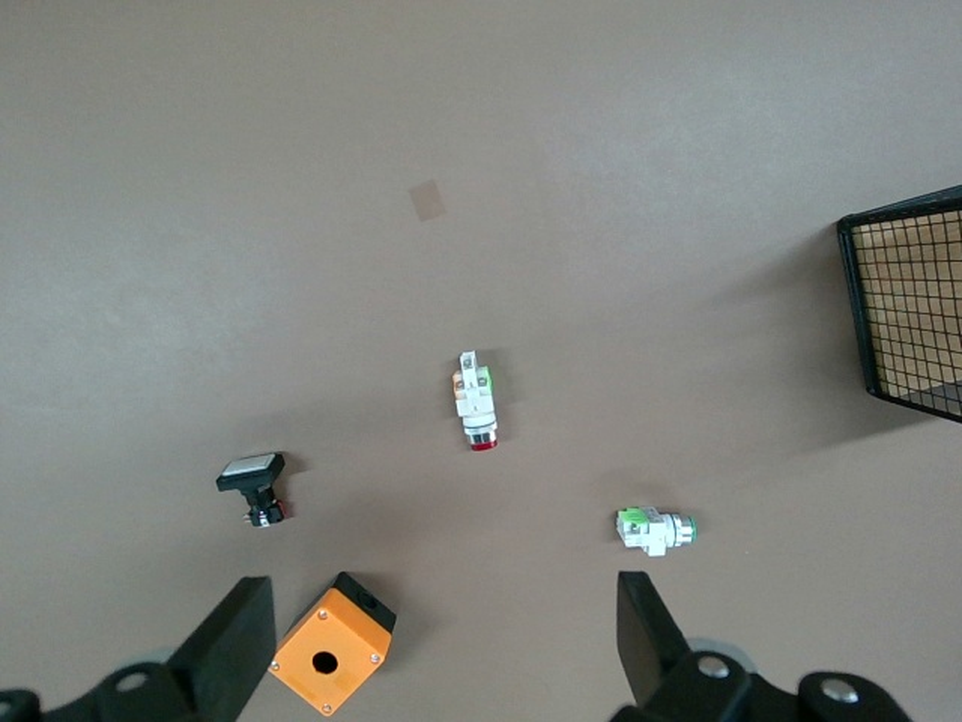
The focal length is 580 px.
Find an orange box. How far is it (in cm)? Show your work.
Position in the image: (332, 646)
Edges: (303, 616), (368, 676)
Apparent size = √((368 − 303)² + (676 − 616)²) = 88 px
Real size ≈ 7.6 cm
Depth = focal length × real size / apparent size = 580 × 7.6 / 88 = 50.1 cm
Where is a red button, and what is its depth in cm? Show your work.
Position in the image: (477, 403)
Edges: (468, 352), (482, 451)
Apparent size = √((482 − 468)² + (451 − 352)²) = 100 px
Real size ≈ 8.4 cm
Depth = focal length × real size / apparent size = 580 × 8.4 / 100 = 48.7 cm
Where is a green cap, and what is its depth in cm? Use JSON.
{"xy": [693, 528], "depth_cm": 50.5}
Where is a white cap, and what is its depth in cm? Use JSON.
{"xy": [251, 467], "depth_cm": 50.5}
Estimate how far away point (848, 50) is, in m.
0.466
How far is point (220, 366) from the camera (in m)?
0.517
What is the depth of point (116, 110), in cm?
48.3
